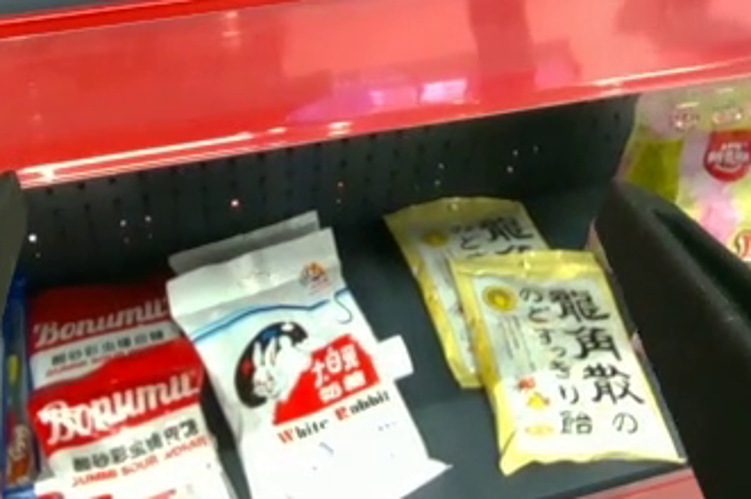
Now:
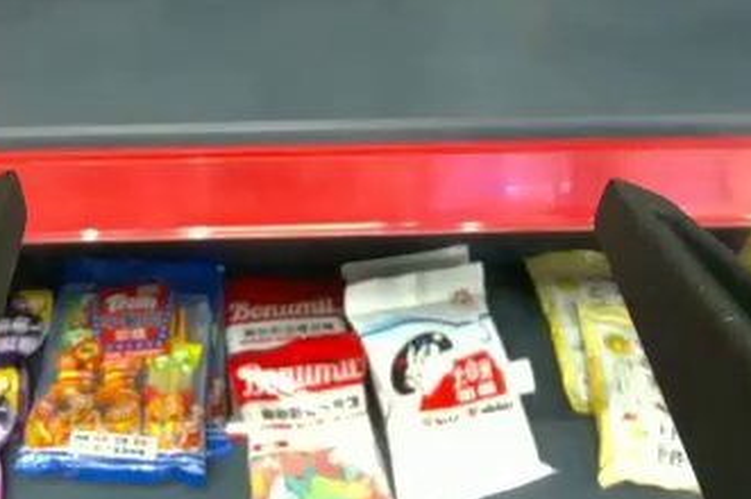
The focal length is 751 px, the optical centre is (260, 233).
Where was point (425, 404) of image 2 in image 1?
[281, 414]
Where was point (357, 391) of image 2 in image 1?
[193, 412]
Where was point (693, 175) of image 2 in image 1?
[557, 12]
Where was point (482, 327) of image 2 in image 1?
[340, 306]
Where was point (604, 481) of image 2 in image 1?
[508, 468]
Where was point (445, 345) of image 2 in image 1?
[299, 336]
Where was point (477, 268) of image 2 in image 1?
[327, 236]
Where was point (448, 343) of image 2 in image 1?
[301, 332]
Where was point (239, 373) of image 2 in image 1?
[41, 415]
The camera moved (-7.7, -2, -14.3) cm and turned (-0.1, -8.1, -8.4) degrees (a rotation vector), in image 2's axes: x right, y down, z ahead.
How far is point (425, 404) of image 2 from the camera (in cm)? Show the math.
Match in image 1: (281, 414)
Lens distortion: small
Corrected for the turn = (281, 414) rotated by (0.1, 8.1, 8.4) degrees = (361, 424)
Parallax in x = 361 - 425 = -64 px
Pixels from centre = 361 - 260 = 101 px
Depth = (focal length · move right - pixels from centre · move ahead) / parallax = (751 · (-7.7) - 101 · (-14.3)) / (-64) = (-5782.7 - (-1444.3)) / (-64) = -4338.4 / (-64) = 67.8 cm
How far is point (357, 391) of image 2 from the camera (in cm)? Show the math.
Match in image 1: (193, 412)
Lens distortion: small
Corrected for the turn = (193, 412) rotated by (0.1, 8.1, 8.4) degrees = (274, 406)
Parallax in x = 274 - 357 = -83 px
Pixels from centre = 274 - 260 = 14 px
Depth = (focal length · move right - pixels from centre · move ahead) / parallax = (751 · (-7.7) - 14 · (-14.3)) / (-83) = (-5782.7 - (-200.2)) / (-83) = -5582.5 / (-83) = 67.3 cm
